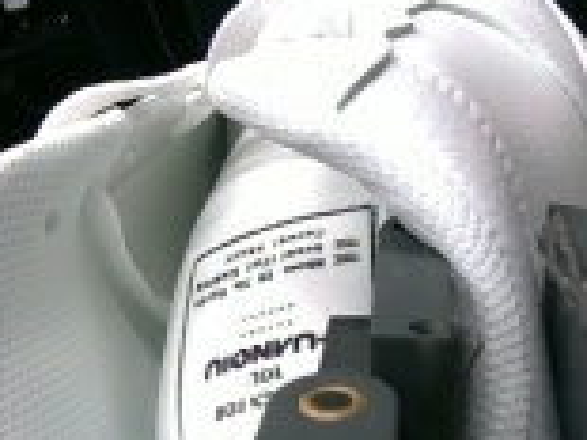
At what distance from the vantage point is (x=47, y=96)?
1.606 metres

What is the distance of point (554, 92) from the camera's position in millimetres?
154

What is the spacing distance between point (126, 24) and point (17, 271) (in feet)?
5.288

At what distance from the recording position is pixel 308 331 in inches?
4.19

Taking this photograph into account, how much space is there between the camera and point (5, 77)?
152.8 centimetres

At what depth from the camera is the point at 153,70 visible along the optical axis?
1.678 metres

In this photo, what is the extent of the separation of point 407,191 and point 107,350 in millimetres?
44

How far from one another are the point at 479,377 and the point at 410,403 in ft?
0.045

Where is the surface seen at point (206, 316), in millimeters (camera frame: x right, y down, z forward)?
(-11, 13, 112)

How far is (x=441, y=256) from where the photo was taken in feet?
0.304

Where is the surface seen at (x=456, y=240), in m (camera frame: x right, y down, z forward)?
(0.018, 0.002, 0.091)

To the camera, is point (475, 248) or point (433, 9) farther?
point (433, 9)

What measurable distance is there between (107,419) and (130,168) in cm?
3.4

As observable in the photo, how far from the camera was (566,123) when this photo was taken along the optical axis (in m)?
0.152

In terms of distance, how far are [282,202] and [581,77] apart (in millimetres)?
74

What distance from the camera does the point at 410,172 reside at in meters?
0.094

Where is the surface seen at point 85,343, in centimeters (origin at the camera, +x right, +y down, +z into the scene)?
(-2.5, 1.5, 10.6)

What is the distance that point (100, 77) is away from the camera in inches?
65.43
